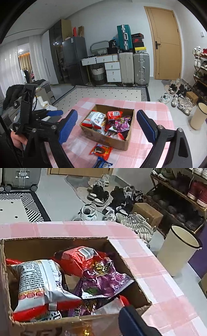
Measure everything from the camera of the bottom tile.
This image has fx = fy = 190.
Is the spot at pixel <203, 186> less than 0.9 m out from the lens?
no
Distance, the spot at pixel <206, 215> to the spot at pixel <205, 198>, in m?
0.20 m
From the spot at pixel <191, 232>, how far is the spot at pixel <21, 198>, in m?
1.81 m
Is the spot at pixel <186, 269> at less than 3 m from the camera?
yes
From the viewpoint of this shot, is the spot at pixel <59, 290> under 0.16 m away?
no
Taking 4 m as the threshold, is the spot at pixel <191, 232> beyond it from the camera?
no
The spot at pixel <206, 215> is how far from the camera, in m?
1.80 m
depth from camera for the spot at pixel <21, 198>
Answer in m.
1.92 m
